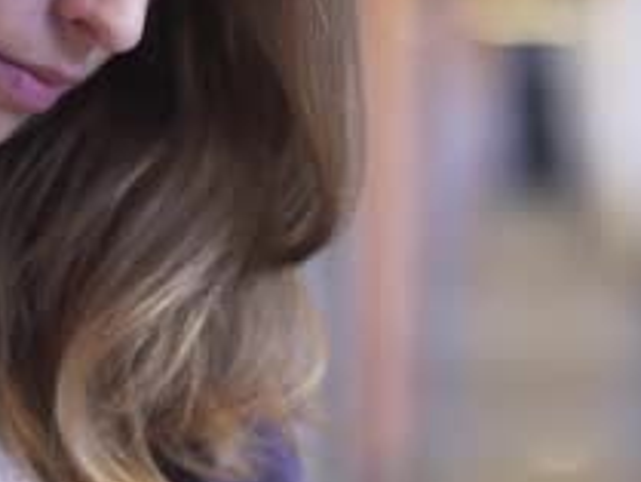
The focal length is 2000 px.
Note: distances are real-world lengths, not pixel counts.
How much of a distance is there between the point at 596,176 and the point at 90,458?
25501mm

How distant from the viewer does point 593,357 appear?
11.6m

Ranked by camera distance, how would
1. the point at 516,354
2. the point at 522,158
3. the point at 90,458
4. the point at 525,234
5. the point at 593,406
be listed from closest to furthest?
the point at 90,458
the point at 593,406
the point at 516,354
the point at 525,234
the point at 522,158

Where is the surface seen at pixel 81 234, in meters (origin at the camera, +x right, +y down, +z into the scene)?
(-0.16, 0.00, 1.32)

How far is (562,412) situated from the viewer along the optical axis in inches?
362

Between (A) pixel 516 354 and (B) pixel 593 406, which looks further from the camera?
(A) pixel 516 354

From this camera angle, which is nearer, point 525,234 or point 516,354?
point 516,354

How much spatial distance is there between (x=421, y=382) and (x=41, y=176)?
8372mm

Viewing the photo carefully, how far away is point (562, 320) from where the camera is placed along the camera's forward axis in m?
14.1

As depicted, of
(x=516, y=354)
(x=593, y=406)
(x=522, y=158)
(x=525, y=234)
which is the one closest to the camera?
(x=593, y=406)

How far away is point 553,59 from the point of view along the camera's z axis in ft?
122

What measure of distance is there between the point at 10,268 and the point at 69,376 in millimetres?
90

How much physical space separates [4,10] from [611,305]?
1447 cm

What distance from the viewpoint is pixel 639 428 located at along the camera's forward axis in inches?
341

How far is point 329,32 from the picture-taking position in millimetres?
1254

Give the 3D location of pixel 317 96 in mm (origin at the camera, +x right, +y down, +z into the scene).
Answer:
(-2, -92, 1272)

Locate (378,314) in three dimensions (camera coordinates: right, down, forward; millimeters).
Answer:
(196, 248, 6721)

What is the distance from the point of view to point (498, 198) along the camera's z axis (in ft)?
110

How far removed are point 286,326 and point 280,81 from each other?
19 centimetres

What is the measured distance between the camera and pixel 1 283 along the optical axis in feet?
4.23

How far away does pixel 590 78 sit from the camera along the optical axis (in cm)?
2864

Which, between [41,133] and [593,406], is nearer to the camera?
[41,133]

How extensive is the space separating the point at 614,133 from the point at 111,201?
21252 millimetres
